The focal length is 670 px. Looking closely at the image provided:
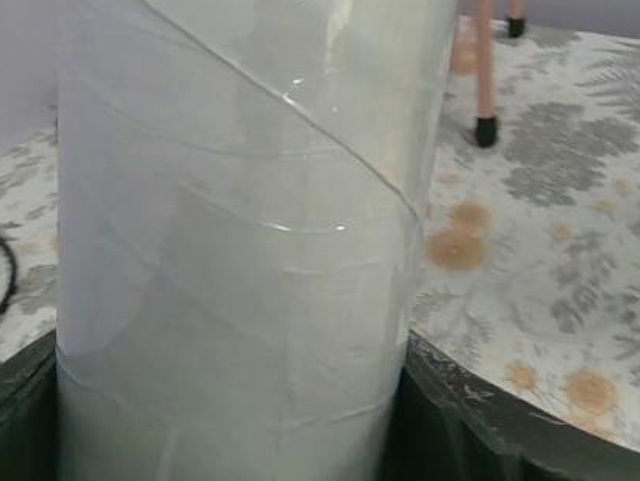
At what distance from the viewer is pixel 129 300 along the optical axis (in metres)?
0.09

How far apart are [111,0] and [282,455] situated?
6.5 centimetres

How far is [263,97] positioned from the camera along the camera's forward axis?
8.2cm

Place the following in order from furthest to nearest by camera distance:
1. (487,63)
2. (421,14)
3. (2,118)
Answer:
(2,118)
(487,63)
(421,14)

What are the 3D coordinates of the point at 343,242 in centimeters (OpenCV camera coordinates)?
(0.3, 0.0, 9.0)

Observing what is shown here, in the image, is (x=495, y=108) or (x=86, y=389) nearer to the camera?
(x=86, y=389)

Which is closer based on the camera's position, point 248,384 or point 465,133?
point 248,384

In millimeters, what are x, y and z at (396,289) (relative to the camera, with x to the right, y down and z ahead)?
(11, 7, 101)

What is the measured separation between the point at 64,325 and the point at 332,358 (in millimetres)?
41

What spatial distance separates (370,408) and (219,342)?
0.092ft

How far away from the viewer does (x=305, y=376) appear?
0.305 feet

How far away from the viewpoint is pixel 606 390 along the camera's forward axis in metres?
0.41

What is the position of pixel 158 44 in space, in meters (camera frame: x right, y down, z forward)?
(-0.020, -0.024, 0.080)

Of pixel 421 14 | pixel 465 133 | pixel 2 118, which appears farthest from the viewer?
pixel 2 118

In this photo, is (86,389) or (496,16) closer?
(86,389)

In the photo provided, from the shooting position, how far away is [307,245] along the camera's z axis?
0.09 meters

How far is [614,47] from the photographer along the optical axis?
709mm

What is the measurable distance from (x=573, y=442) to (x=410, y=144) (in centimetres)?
4.3

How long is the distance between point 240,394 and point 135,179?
0.03m

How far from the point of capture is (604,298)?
463 millimetres

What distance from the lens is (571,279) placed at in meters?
0.48

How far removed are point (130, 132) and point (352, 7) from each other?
3.2cm

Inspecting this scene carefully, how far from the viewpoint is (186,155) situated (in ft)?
0.27
